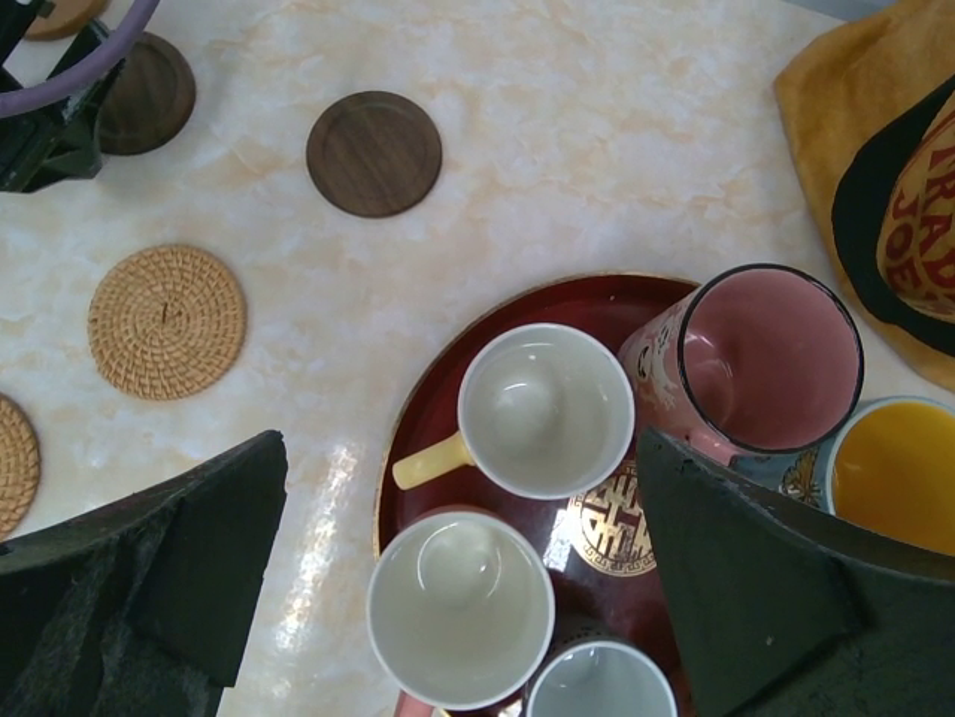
1. how far forward along the tool axis is the red tray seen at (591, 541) relative to the finger tips
Tell me briefly.
Close to 6.6 centimetres.
2. Which one's nearer to the gripper jaws — the round wooden coaster seen at (373, 153) or the tall pink cup seen at (748, 366)? Tell me briefly.
The tall pink cup.
3. Checking alignment with the red tray: does the arm go left or right? Tell me briefly.
Right, judging by the image.
4. Moving forward 9 centimetres along where it's aimed, does the hand stay short of the woven coaster seen at (167, 312)? True or false?
true
